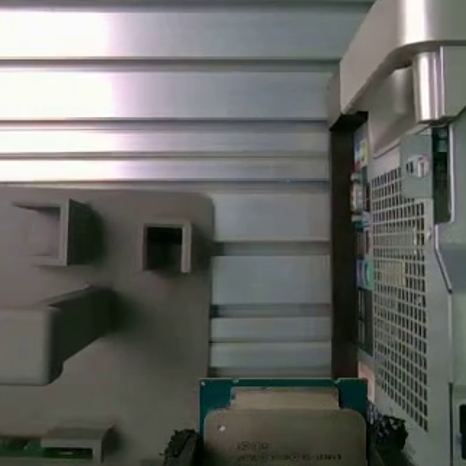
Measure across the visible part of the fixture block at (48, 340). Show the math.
Physical span ≈ 3.0 cm
Endpoints: (41, 305), (57, 377)
Span in the image = √((57 - 41)² + (377 - 305)²) = 74 px
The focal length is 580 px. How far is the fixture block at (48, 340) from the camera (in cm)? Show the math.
Depth = focal length × physical span / span in the image = 580 × 3.0 / 74 = 23.5 cm
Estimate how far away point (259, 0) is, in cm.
37.4
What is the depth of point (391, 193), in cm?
27.4
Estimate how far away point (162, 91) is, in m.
0.371
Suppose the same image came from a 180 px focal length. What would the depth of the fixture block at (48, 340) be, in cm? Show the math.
Depth = focal length × physical span / span in the image = 180 × 3.0 / 74 = 7.3 cm
